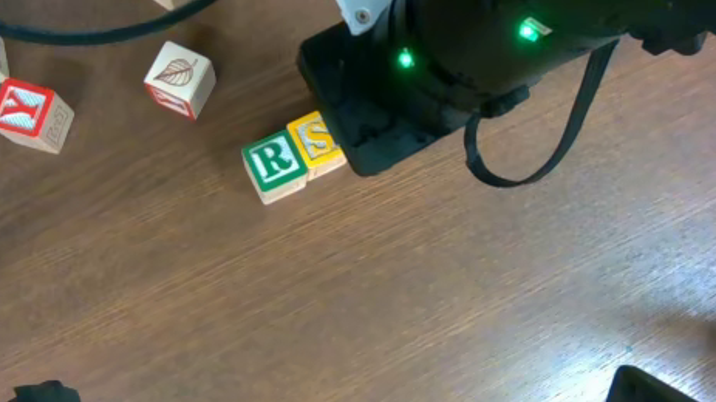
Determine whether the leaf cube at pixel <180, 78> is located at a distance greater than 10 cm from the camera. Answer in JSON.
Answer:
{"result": true}
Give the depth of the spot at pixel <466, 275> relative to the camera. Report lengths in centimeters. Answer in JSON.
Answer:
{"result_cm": 32.6}
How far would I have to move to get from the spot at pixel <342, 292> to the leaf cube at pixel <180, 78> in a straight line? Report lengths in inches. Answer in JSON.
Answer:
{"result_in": 6.4}
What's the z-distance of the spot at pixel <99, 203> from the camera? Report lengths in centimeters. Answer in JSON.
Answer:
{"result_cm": 30.2}
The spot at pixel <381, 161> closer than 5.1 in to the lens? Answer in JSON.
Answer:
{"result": false}
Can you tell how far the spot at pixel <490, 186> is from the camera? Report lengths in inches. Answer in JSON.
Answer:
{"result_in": 13.4}
